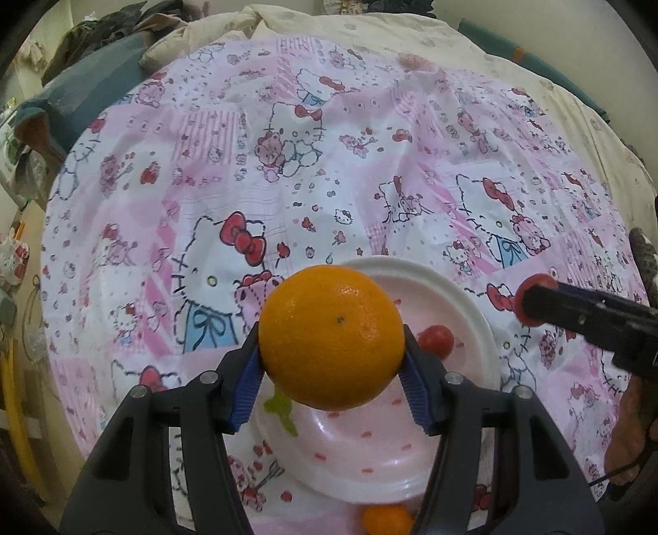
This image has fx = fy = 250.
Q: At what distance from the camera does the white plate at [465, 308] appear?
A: 20.1cm
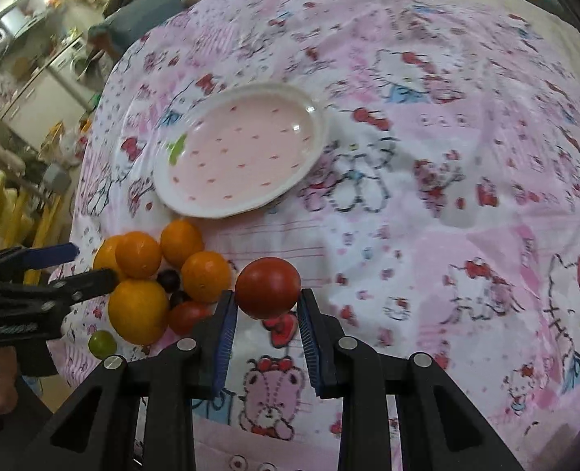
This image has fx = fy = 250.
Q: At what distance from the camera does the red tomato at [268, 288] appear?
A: 10.4cm
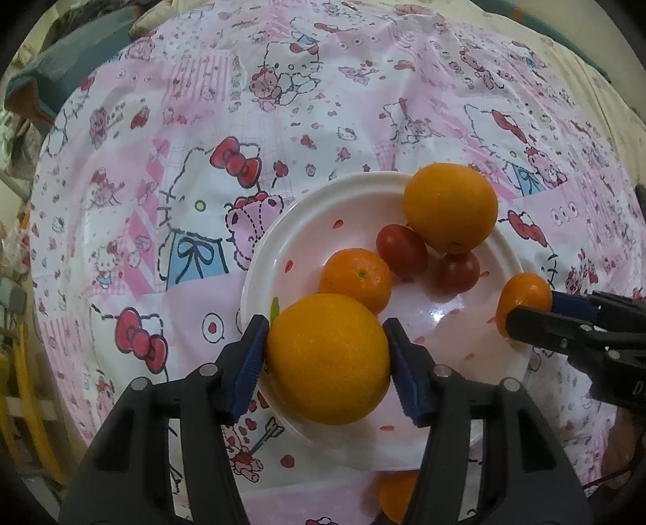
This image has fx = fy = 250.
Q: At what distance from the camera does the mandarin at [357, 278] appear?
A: 13.2cm
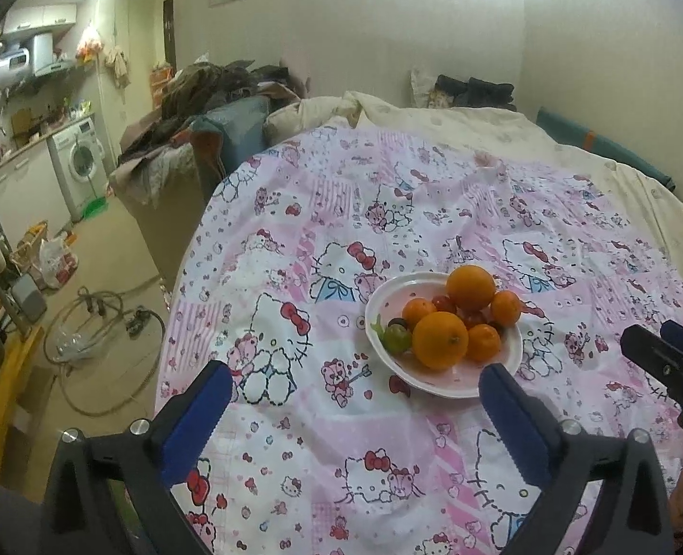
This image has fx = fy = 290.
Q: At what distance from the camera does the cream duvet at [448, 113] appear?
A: 118.2cm
